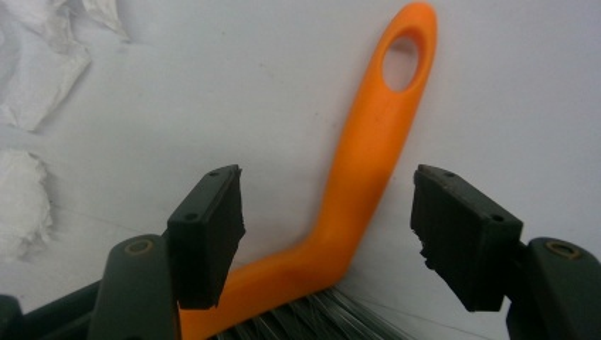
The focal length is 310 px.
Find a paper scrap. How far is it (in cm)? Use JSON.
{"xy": [26, 221], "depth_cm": 13.1}
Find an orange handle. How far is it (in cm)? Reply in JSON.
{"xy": [305, 268], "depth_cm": 12.0}
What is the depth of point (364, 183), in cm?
11.9
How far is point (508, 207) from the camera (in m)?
0.132
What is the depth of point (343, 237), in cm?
12.1
